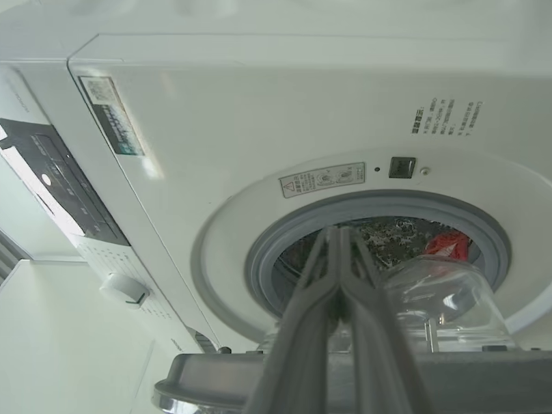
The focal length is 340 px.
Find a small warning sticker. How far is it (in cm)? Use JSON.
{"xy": [342, 175], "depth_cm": 29.7}
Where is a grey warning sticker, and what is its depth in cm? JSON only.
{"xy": [436, 122], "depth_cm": 24.0}
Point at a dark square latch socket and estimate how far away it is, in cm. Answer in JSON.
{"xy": [402, 164], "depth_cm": 29.1}
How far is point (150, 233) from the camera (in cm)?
31.8
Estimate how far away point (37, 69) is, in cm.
20.7
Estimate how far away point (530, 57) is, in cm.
23.4
